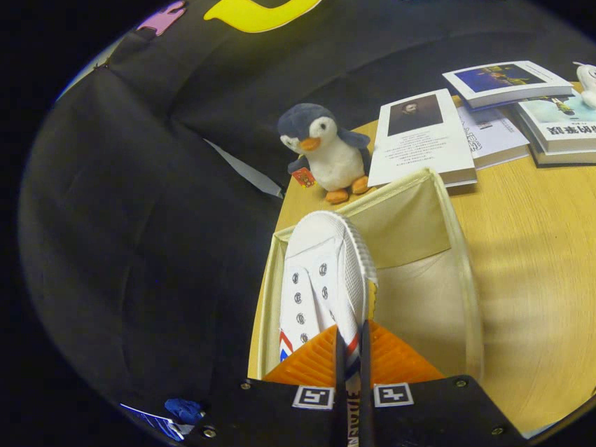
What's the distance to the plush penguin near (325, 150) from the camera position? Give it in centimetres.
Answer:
40.1 cm
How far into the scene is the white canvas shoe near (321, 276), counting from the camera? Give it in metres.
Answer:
0.146 m
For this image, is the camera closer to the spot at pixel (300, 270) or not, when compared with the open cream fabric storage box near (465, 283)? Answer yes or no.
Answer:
no
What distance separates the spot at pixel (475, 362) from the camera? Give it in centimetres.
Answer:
7.3 cm
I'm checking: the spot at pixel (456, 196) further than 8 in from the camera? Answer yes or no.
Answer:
yes
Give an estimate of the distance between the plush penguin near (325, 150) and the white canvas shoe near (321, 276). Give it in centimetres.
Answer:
32.1 cm
